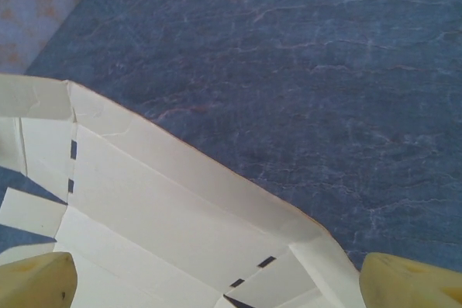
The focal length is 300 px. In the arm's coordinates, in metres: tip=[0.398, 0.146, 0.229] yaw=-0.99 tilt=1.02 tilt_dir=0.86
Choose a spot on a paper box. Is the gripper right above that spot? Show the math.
Paper box: pixel (159, 210)
Where the gripper would land: (299, 295)
Gap right in the picture ≈ -0.070 m
Gap up in the picture ≈ 0.047 m
Picture right, in the arm's axes = (cos(yaw), sin(yaw)) = (cos(-0.99), sin(-0.99)) = (0.549, -0.836)
Picture up, in the arm's axes = (-sin(yaw), cos(yaw)) = (0.836, 0.549)
Move = gap right · picture right + gap up · picture up = -0.070 · (0.549, -0.836) + 0.047 · (0.836, 0.549) = (0.001, 0.084) m
Goal = tip + move = (0.398, 0.146) + (0.001, 0.084) = (0.399, 0.230) m
Length of the move = √(0.001² + 0.084²) = 0.084 m
Lined up (within 0.02 m)? 0.084 ≥ 0.02, so no
